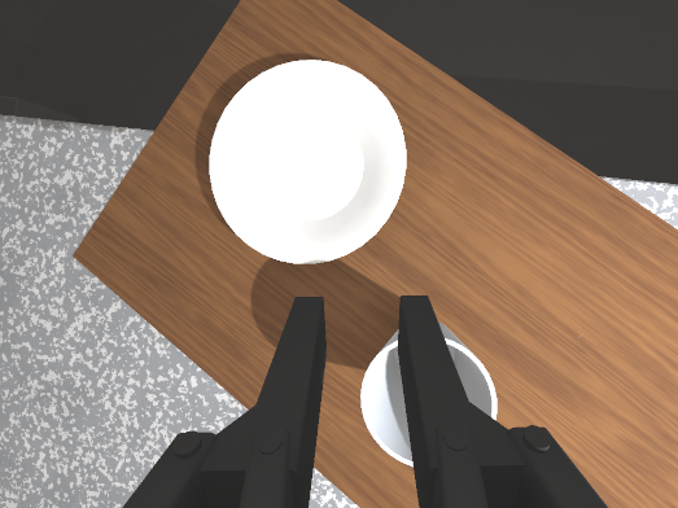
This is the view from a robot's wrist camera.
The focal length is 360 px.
distance camera the plate at pixel x=307, y=162
I need it in centimeters. Answer in a sentence.
=> As far as I can tell, the plate at pixel x=307, y=162 is 32.1 centimeters from the camera.
distance camera pixel x=644, y=66
I need it in centimeters. Answer in a sentence.
=> As far as I can tell, pixel x=644, y=66 is 94.4 centimeters from the camera.
distance camera pixel x=528, y=21
I need it in centimeters. Answer in a sentence.
=> As far as I can tell, pixel x=528, y=21 is 100.7 centimeters from the camera.
distance camera pixel x=432, y=277
I need it in centimeters. Answer in a sentence.
=> As far as I can tell, pixel x=432, y=277 is 30.7 centimeters from the camera.
distance camera pixel x=580, y=425
I need it in centimeters. Answer in a sentence.
=> As far as I can tell, pixel x=580, y=425 is 28.7 centimeters from the camera.
distance camera pixel x=148, y=92
I need it in centimeters. Answer in a sentence.
=> As far as I can tell, pixel x=148, y=92 is 130.4 centimeters from the camera.
How far is pixel x=257, y=188 from where the picture was taken, in centimeters? Tell me briefly.
=> Looking through the camera, pixel x=257, y=188 is about 33.2 centimeters away.
